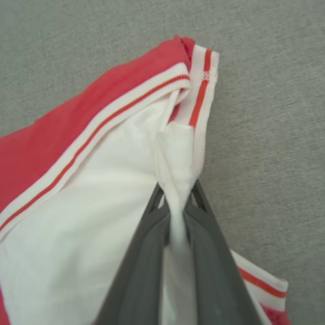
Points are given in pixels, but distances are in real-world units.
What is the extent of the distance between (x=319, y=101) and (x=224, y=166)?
0.069 m

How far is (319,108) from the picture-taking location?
0.420 feet

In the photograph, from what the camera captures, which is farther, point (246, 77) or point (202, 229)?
point (246, 77)

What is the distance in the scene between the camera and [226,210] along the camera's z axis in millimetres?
130

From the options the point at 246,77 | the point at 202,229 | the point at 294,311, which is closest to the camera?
the point at 202,229

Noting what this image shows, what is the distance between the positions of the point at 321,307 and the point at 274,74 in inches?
5.33

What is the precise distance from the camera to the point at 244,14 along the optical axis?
0.152 metres

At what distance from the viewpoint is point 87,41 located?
0.589ft

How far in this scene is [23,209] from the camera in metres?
0.154

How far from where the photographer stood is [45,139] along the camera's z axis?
16.8 centimetres

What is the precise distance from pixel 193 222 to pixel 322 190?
90mm

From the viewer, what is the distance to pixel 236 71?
0.144 metres

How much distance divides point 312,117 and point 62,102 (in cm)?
17.3

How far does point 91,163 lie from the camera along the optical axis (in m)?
0.145

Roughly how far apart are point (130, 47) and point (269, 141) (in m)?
0.121

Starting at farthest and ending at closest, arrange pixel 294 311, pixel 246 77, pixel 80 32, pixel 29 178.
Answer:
pixel 80 32
pixel 29 178
pixel 246 77
pixel 294 311

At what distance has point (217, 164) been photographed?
13.5cm

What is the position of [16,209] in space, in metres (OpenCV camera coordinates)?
(-0.101, 0.033, 0.156)

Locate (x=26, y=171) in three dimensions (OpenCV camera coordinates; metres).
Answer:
(-0.100, 0.007, 0.166)

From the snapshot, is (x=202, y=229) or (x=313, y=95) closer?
(x=202, y=229)

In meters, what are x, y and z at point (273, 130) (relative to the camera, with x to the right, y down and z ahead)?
(0.067, -0.019, 0.131)

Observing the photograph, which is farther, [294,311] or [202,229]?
[294,311]

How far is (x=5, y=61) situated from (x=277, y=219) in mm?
251
